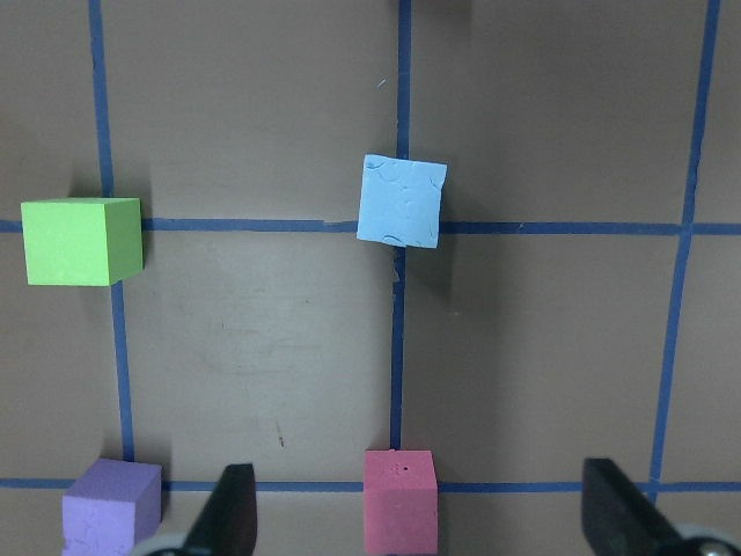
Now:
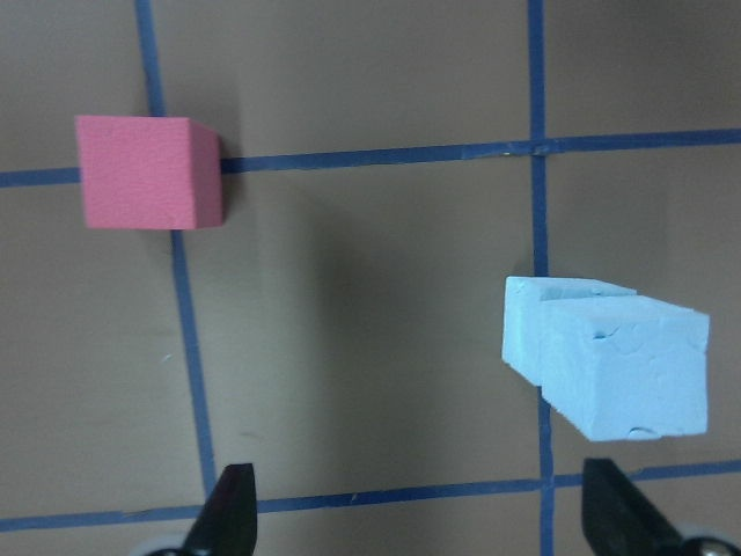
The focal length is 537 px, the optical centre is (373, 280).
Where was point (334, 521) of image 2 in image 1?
[504, 246]
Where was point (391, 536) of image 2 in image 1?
[551, 265]
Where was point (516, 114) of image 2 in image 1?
out of view
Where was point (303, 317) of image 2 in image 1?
[503, 57]
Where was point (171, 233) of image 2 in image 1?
out of view
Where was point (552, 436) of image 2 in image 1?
[700, 186]
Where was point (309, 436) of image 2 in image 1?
[494, 166]
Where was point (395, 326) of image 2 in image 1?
[580, 71]
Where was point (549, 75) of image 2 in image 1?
out of view
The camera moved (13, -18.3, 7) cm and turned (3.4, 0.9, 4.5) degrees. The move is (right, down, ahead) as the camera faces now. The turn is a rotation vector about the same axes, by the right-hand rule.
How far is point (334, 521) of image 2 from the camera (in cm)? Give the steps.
In image 1: (504, 246)
Lens distortion: small
With the camera's turn undone = (504, 246) rotated by (-3.4, -0.9, -4.5) degrees = (493, 268)
Shift in y = 268 - 521 = -253 px
Pixels from centre = 268 - 280 = -12 px
Depth = (focal length * move down - pixels from centre * move ahead) / shift = (537 * (-18.3) - (-12) * 7) / (-253) = (-9827.1 - (-84)) / (-253) = -9743.1 / (-253) = 38.5 cm
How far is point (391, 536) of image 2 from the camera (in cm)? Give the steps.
In image 1: (551, 265)
Lens distortion: small
With the camera's turn undone = (551, 265) rotated by (-3.4, -0.9, -4.5) degrees = (541, 283)
Shift in y = 283 - 536 = -253 px
Pixels from centre = 283 - 280 = 3 px
Depth = (focal length * move down - pixels from centre * move ahead) / shift = (537 * (-18.3) - 3 * 7) / (-253) = (-9827.1 - 21) / (-253) = -9848.1 / (-253) = 38.9 cm
